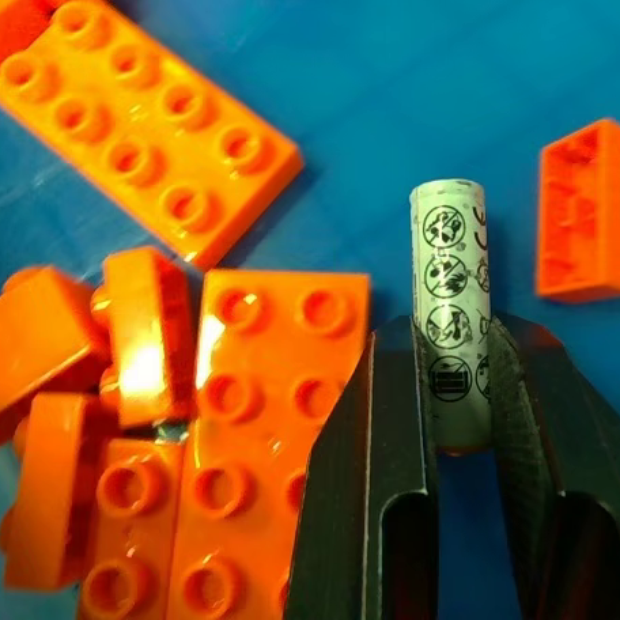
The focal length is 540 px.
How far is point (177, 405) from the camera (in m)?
0.095
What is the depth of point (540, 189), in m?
0.119
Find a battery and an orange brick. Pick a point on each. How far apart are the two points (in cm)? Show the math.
Battery: pixel (448, 208), depth ≈ 10.1 cm
Orange brick: pixel (589, 170), depth ≈ 11.0 cm
Difference across the image ≈ 3.2 cm
Depth difference = 11.0 - 10.1 = 0.9 cm
Total distance = sqrt(difference across the image^2 + depth difference^2) = sqrt(3.2^2 + 0.9^2) = 3.3 cm
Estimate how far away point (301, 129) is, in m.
0.124
